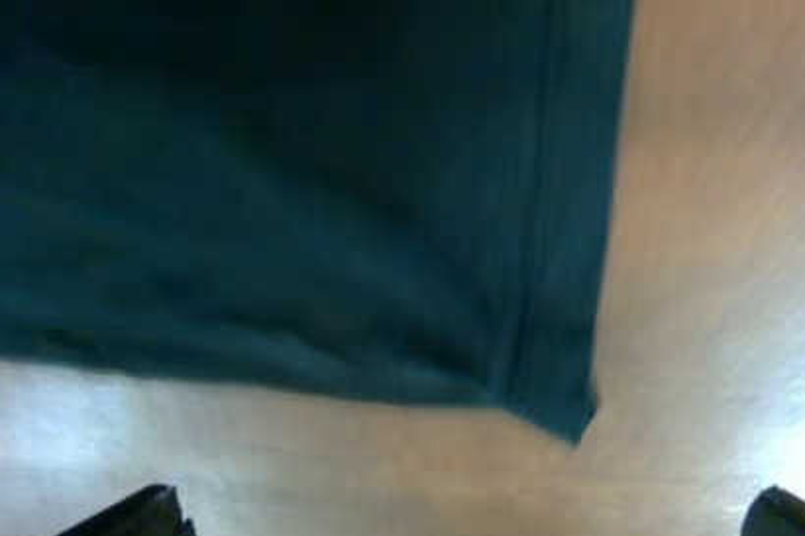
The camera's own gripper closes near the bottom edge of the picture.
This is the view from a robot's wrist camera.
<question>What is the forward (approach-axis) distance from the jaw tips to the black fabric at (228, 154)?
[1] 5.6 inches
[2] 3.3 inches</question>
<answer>[1] 5.6 inches</answer>
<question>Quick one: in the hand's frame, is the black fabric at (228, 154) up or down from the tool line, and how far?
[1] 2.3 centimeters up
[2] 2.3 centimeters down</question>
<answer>[1] 2.3 centimeters up</answer>
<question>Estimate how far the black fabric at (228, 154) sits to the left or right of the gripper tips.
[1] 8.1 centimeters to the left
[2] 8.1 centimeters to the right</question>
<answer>[1] 8.1 centimeters to the left</answer>
